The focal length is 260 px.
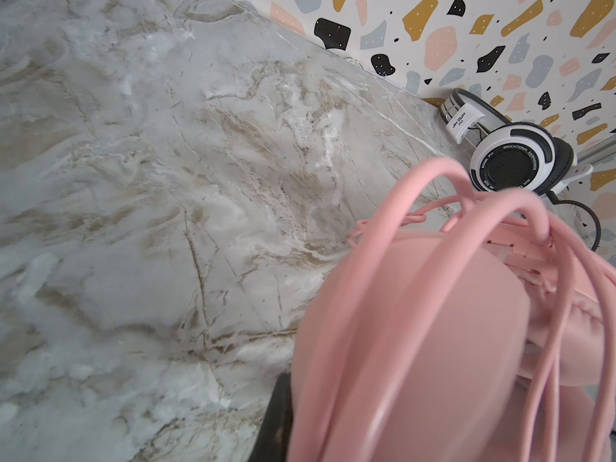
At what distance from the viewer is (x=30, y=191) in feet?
0.572

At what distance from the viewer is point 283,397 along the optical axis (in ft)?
0.252

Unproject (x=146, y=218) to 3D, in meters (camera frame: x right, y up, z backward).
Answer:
(-0.124, 0.008, -0.199)

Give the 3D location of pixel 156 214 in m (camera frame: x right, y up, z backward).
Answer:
(-0.119, 0.012, -0.203)

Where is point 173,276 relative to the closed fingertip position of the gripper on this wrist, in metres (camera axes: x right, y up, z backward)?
(-0.099, 0.023, -0.099)

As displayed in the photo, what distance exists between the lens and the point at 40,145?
188 mm

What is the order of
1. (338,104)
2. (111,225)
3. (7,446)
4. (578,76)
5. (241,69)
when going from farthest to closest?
(578,76), (338,104), (241,69), (111,225), (7,446)

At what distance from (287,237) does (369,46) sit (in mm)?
359

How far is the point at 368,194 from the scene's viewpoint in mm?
316

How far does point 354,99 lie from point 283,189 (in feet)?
0.648

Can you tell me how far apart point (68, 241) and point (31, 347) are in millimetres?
62

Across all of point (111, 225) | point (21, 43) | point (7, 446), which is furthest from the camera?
point (21, 43)

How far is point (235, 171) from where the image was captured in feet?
0.813

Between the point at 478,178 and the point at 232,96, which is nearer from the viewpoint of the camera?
the point at 232,96

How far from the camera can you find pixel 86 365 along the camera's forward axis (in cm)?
15.2

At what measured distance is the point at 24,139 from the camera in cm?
18.5

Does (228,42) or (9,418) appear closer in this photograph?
(9,418)

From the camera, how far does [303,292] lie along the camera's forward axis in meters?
0.231

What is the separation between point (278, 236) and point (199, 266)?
0.072 meters

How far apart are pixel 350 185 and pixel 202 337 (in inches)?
8.45

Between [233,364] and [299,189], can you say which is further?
[299,189]

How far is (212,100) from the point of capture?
268mm

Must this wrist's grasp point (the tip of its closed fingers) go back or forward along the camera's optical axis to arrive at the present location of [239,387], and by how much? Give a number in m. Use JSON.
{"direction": "forward", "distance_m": 0.090}

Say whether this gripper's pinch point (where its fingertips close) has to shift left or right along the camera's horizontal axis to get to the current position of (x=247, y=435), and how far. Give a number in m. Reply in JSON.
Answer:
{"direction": "left", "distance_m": 0.041}

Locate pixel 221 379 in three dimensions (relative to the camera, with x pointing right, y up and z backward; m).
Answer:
(-0.061, -0.098, -0.179)

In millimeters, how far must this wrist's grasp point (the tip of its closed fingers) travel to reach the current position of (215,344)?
117

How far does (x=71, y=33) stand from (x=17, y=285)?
0.207 metres
